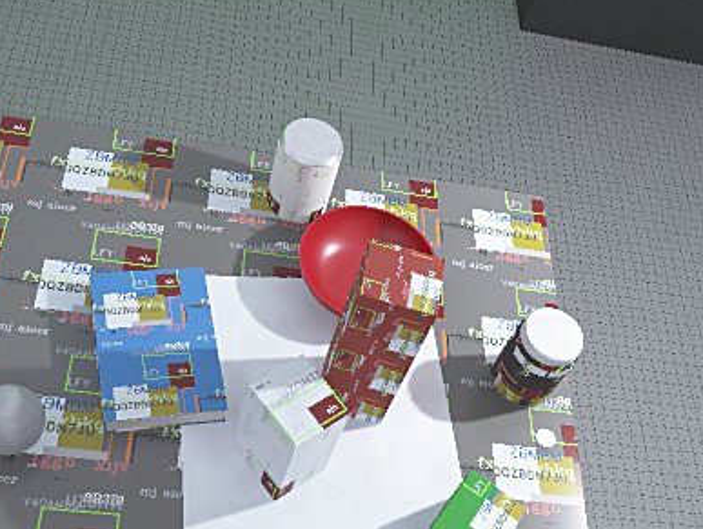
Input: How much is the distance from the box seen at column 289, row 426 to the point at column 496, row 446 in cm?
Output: 28.8
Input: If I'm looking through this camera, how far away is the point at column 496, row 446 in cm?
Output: 103.3
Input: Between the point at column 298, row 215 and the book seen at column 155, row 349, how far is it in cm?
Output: 25.7
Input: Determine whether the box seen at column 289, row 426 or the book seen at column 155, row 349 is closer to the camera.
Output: box
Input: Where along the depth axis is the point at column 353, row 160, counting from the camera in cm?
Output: 210.2
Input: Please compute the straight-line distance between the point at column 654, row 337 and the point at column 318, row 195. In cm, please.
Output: 112.7
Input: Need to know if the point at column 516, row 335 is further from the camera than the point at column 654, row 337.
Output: No
